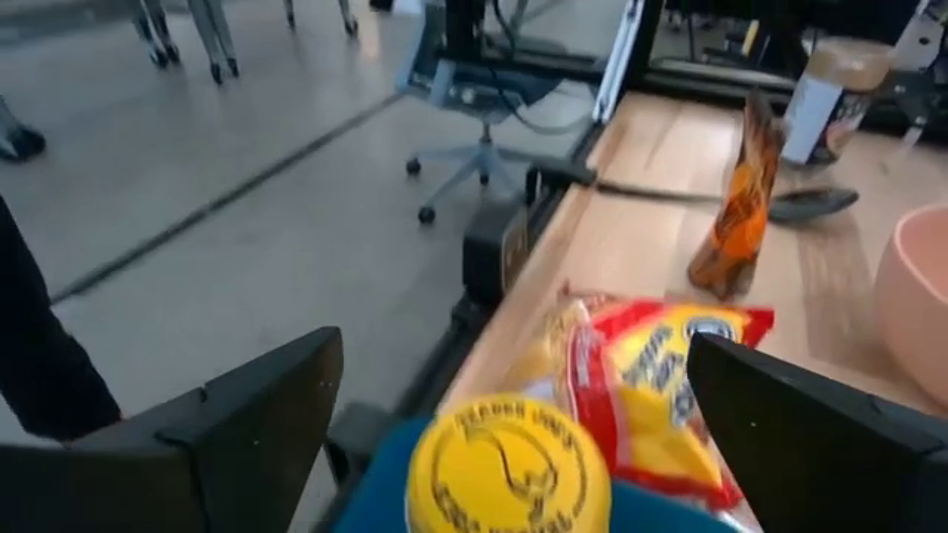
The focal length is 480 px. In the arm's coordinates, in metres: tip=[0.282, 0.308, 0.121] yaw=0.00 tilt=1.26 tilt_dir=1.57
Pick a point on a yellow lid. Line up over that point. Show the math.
Yellow lid: at (525, 459)
Where the gripper would land: (516, 397)
Gap right in the picture ≈ 0.000 m
Gap up in the picture ≈ -0.017 m
Picture right, in the arm's axes = (cos(yaw), sin(yaw)) = (cos(0.00), sin(0.00)) = (1.000, 0.000)
Picture up, in the arm's axes = (-sin(yaw), cos(yaw)) = (0.000, 1.000)
Move = gap right × picture right + gap up × picture up = 0.000 × (1.000, 0.000) + (-0.017) × (0.000, 1.000) = (0.000, -0.017) m
New position = tip + move = (0.282, 0.308) + (0.000, -0.017) = (0.282, 0.291) m
Distance to move = √(0.000² + (-0.017)²) = 0.017 m
Lined up already (within 0.02 m)? 0.017 < 0.02, so yes
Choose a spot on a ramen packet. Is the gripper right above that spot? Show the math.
Ramen packet: at (600, 364)
Where the gripper would land: (516, 397)
Gap right in the picture ≈ 0.042 m
Gap up in the picture ≈ 0.058 m
Picture right, in the arm's axes = (cos(yaw), sin(yaw)) = (cos(0.00), sin(0.00)) = (1.000, 0.000)
Picture up, in the arm's axes = (-sin(yaw), cos(yaw)) = (0.000, 1.000)
Move = gap right × picture right + gap up × picture up = 0.042 × (1.000, 0.000) + 0.058 × (0.000, 1.000) = (0.042, 0.058) m
New position = tip + move = (0.282, 0.308) + (0.042, 0.058) = (0.324, 0.366) m
Distance to move = √(0.042² + 0.058²) = 0.072 m
Lined up (within 0.02 m)? 0.072 ≥ 0.02, so no
